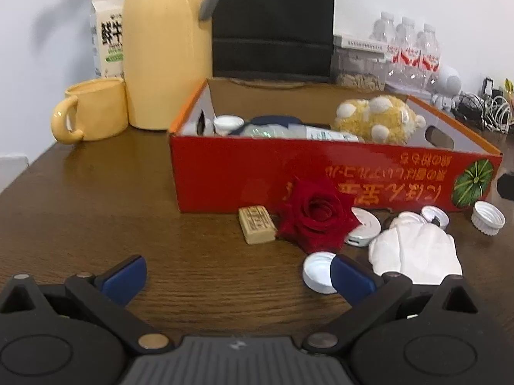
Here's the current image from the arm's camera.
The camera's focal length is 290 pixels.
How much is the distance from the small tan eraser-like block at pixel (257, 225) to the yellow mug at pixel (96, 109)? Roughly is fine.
roughly 12 in
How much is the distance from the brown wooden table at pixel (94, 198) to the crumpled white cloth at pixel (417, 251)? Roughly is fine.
roughly 11 in
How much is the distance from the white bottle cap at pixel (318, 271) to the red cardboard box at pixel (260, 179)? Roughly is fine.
roughly 3 in
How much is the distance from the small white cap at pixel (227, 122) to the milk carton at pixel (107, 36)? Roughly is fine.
roughly 10 in
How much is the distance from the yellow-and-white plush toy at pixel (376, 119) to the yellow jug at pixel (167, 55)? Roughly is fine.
roughly 11 in
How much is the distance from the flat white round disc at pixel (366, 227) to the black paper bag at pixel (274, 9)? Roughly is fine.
roughly 17 in
